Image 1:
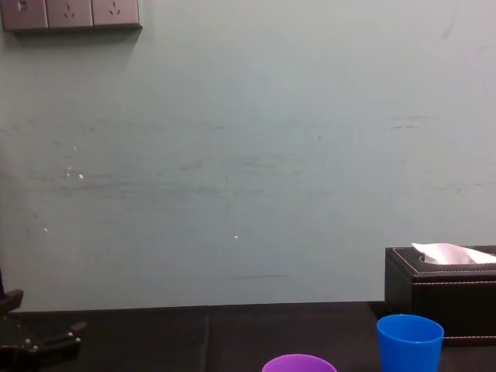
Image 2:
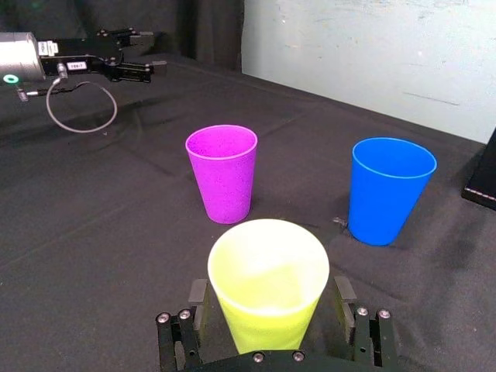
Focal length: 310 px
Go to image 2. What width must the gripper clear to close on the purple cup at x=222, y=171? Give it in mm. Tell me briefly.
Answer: roughly 53 millimeters
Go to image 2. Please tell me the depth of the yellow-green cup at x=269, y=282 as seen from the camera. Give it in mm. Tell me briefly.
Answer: The depth is 200 millimeters.
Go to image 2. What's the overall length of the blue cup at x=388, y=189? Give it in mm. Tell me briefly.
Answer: I'd put the blue cup at x=388, y=189 at 95 millimeters.
